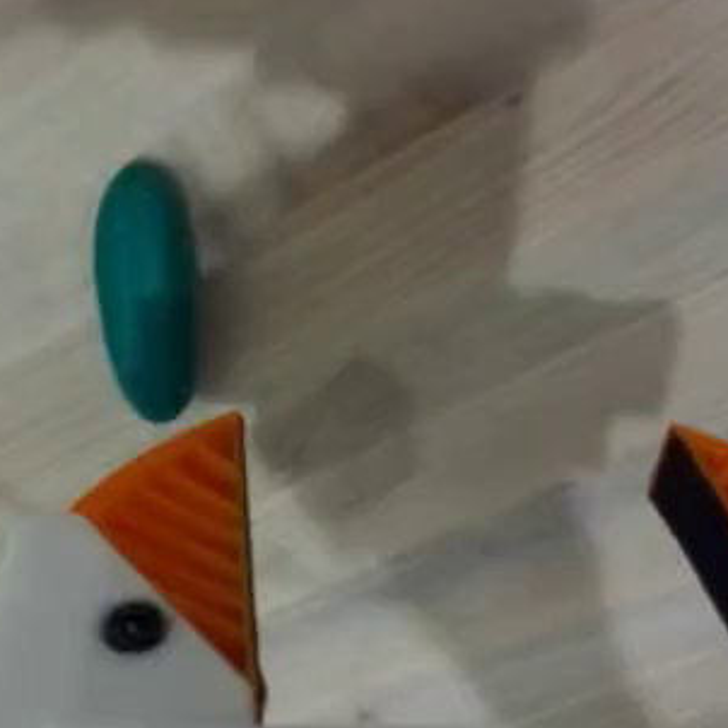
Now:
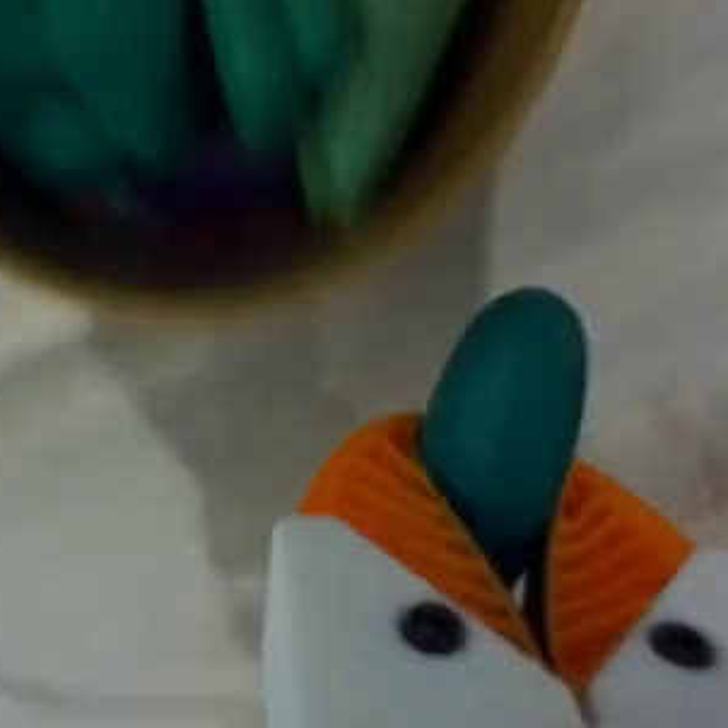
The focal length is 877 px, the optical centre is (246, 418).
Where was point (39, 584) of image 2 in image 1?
out of view
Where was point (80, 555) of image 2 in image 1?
out of view
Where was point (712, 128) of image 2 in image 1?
out of view
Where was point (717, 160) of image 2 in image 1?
out of view
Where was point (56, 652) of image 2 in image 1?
out of view
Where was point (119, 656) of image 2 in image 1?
out of view
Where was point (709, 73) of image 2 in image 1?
out of view
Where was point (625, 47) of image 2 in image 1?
out of view
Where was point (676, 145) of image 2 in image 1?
out of view
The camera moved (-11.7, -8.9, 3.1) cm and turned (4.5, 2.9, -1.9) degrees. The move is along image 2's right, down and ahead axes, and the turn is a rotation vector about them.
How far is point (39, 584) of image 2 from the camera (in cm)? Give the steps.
In image 1: out of view, so can't triangulate
Estimated depth ≈ 28.5 cm
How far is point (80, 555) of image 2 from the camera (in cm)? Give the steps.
In image 1: out of view, so can't triangulate
Estimated depth ≈ 28.3 cm
